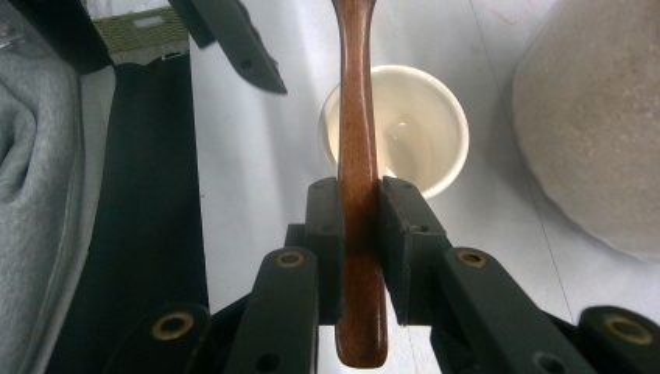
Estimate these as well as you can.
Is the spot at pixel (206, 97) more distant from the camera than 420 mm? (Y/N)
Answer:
N
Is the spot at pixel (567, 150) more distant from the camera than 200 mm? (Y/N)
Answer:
N
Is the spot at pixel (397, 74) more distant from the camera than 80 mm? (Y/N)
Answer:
Y
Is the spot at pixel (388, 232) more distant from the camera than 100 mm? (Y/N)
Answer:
N
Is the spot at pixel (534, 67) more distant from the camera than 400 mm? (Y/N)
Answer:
N
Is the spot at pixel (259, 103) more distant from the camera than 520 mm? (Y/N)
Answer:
N
